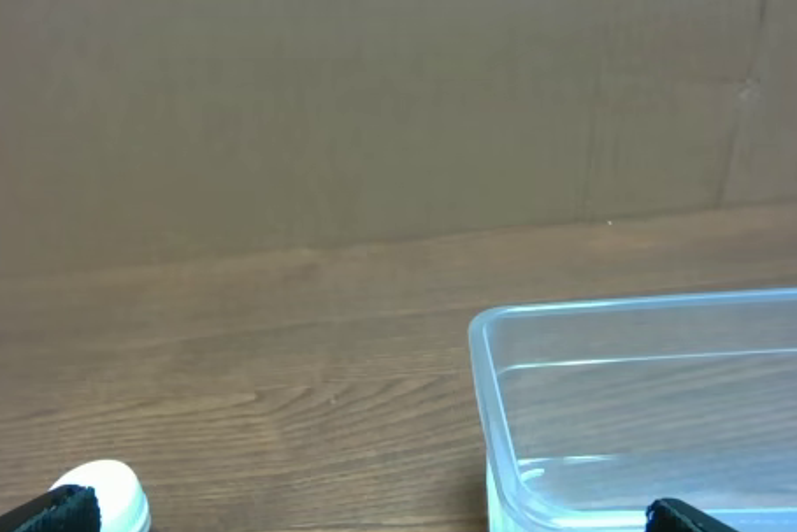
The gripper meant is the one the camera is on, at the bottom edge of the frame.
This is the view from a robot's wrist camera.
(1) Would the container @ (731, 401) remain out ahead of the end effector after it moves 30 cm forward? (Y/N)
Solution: N
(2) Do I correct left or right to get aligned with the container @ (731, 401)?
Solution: right
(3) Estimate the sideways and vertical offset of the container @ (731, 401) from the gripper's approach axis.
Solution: 19.1 cm to the right, 9.9 cm down
